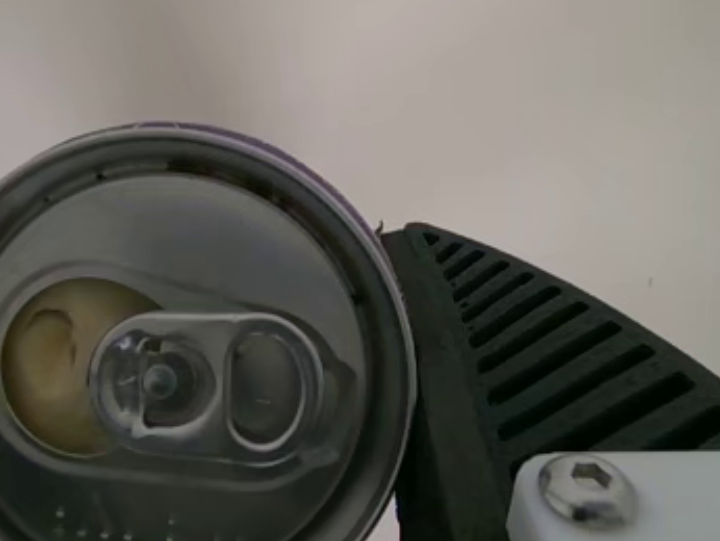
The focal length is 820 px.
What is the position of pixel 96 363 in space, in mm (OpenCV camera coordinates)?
(-27, 10, 83)

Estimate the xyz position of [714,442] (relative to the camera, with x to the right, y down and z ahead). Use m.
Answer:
(0.031, 0.015, 0.080)

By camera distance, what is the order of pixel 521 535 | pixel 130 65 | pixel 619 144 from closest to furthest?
1. pixel 521 535
2. pixel 130 65
3. pixel 619 144

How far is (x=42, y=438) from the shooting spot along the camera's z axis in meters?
0.084

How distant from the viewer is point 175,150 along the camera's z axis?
87 mm

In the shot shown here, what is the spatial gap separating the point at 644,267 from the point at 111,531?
0.928ft

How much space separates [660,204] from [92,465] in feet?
0.953

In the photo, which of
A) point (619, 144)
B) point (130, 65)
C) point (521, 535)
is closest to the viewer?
point (521, 535)

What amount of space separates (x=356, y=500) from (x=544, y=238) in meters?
0.246

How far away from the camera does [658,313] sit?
33.5 cm

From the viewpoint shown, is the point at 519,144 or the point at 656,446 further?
the point at 519,144

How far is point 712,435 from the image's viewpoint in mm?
84

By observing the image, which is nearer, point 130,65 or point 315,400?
point 315,400

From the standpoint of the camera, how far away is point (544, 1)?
318mm

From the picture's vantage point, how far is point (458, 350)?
9.4 centimetres

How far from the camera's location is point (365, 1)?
11.85 inches

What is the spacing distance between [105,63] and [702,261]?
240 millimetres

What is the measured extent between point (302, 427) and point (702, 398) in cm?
3.9

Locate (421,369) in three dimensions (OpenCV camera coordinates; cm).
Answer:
(0.6, 1.0, 9.1)

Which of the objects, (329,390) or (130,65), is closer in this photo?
(329,390)

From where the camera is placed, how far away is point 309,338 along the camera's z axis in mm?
89

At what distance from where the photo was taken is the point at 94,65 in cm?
27.7
